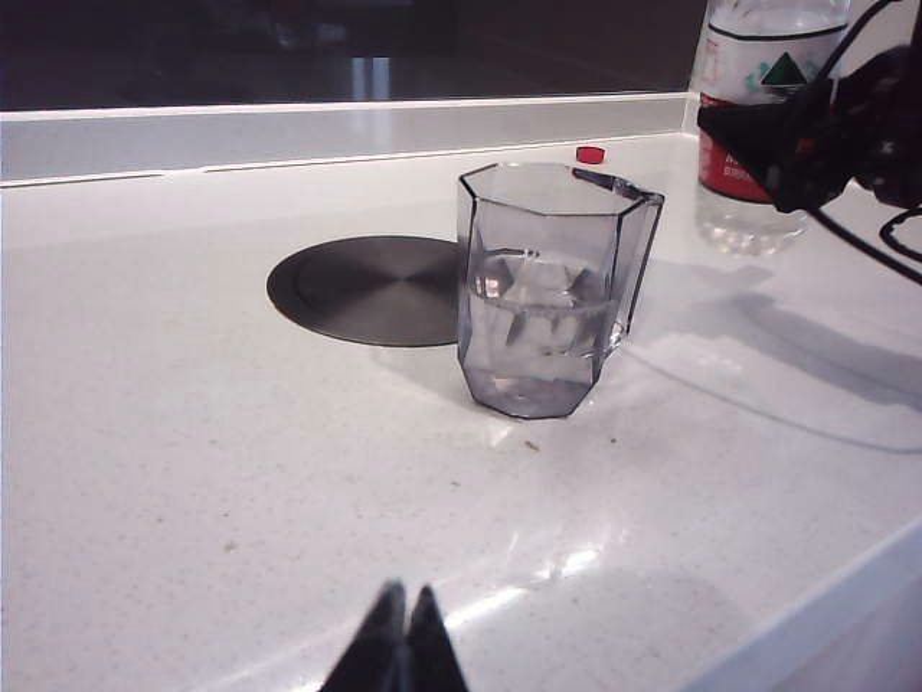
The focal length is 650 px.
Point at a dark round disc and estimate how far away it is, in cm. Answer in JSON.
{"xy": [368, 289], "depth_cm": 41.4}
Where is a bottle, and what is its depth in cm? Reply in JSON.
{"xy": [736, 170], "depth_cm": 36.8}
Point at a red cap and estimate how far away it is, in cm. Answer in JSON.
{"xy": [589, 153], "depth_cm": 78.3}
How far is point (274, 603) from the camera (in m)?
0.210
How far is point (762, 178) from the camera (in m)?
0.339
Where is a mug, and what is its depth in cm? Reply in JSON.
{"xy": [555, 289], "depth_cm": 27.1}
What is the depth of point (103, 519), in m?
0.236
